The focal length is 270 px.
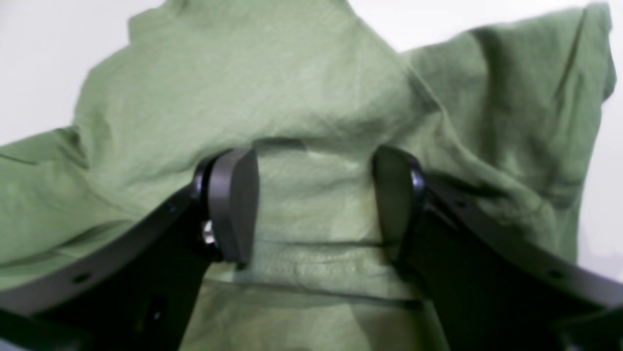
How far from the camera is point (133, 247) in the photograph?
0.206 ft

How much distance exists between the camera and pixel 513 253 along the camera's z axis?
0.057m

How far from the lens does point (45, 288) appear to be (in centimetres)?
5.0

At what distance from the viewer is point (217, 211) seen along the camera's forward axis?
0.266ft

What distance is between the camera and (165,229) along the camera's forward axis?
69 mm

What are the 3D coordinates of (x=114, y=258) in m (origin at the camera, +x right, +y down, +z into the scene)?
(-0.044, 0.018, 0.059)

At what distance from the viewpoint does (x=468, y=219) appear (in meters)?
0.069

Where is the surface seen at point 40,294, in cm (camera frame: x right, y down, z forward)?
(-5.0, 2.2, 4.8)

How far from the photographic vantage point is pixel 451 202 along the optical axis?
0.075 meters

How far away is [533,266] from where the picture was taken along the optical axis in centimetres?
5.3

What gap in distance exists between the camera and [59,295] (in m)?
0.048
